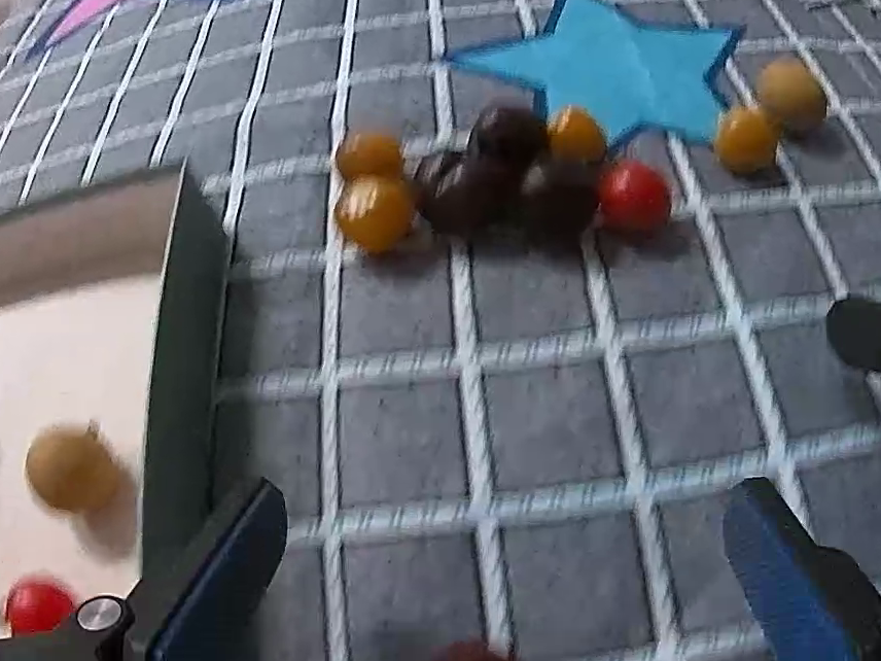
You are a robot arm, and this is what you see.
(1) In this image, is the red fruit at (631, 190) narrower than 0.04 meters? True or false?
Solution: true
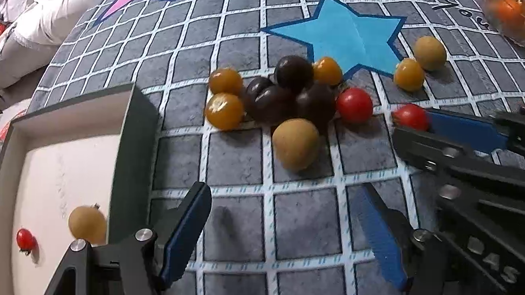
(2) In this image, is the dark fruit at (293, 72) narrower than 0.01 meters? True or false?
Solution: false
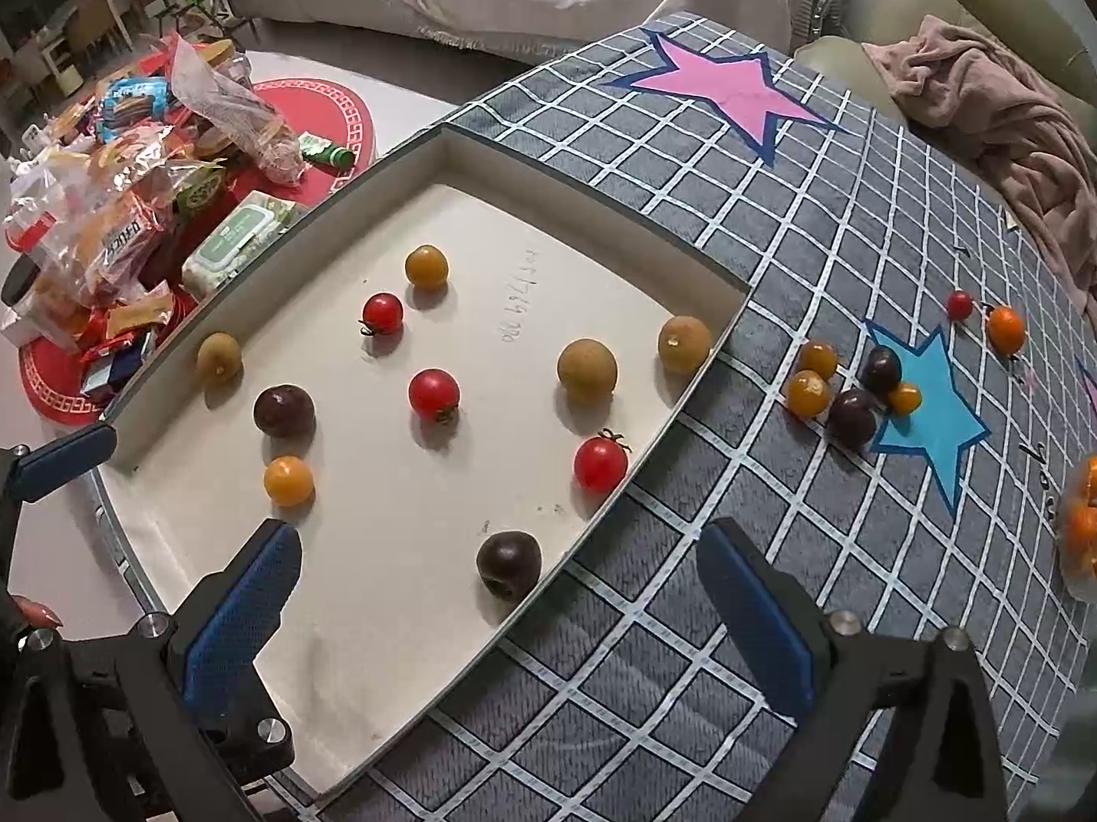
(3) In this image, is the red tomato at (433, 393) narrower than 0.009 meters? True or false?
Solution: false
